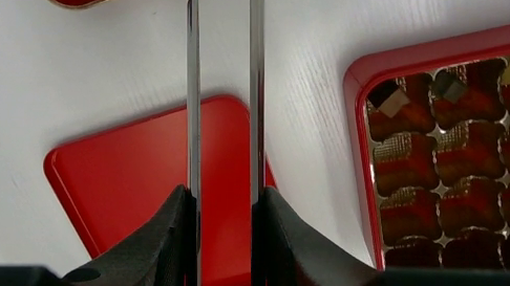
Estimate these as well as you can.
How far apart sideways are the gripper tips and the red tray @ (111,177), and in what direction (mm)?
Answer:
Maybe 103 millimetres to the left.
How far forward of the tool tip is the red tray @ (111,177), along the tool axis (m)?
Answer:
Approx. 0.127 metres.
